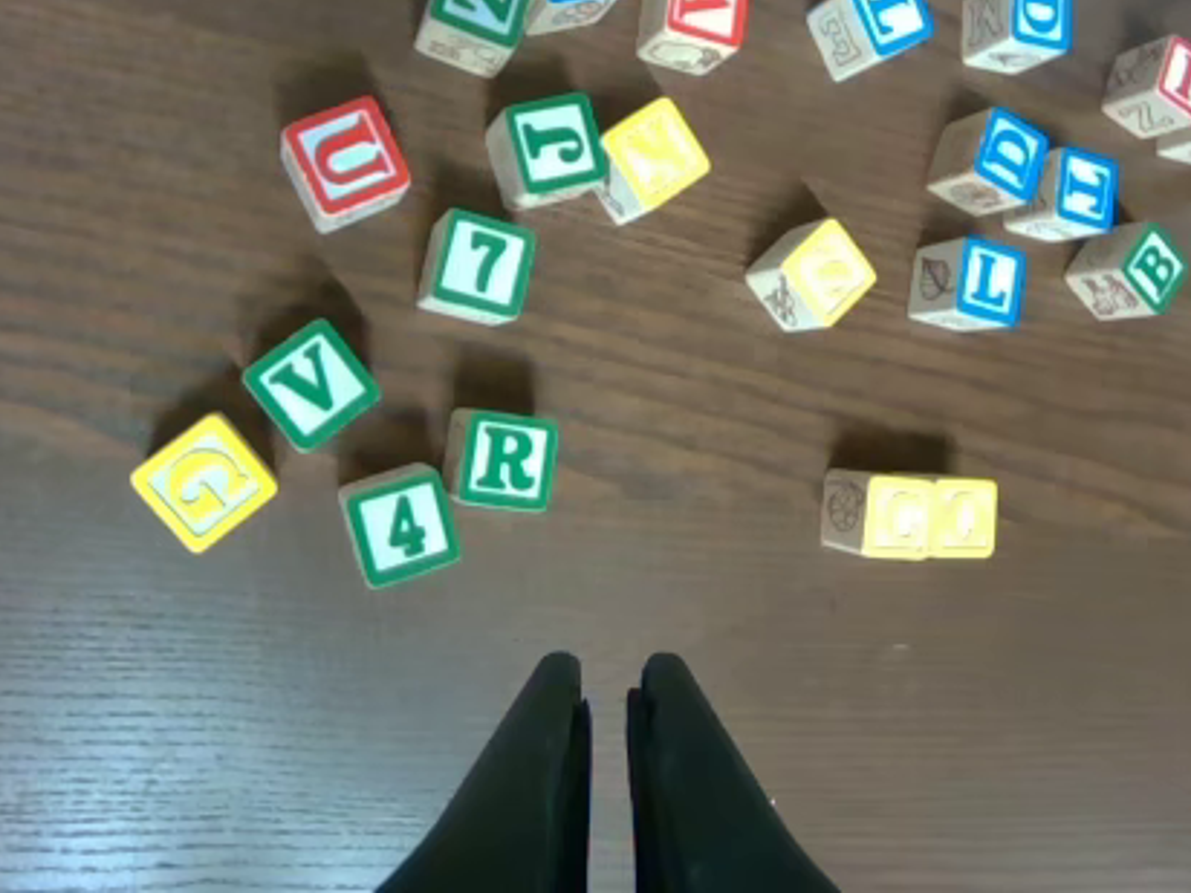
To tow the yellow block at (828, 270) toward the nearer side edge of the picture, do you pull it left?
no

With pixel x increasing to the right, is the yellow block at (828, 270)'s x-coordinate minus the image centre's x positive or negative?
positive

